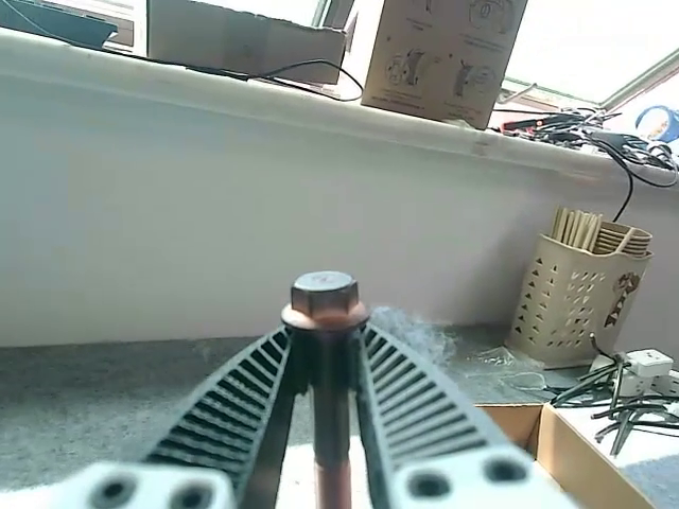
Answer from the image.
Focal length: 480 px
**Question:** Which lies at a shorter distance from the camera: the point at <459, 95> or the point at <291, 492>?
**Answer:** point at <291, 492>

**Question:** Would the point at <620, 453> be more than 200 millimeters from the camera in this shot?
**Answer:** Yes

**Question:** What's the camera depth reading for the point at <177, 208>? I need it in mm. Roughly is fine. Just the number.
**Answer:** 457

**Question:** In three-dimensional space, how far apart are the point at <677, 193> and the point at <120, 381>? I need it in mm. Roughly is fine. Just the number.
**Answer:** 824

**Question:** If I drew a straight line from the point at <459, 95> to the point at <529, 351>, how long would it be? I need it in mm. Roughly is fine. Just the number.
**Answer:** 337

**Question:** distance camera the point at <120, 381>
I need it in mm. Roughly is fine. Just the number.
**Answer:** 425

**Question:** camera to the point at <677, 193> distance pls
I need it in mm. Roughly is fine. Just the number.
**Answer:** 754

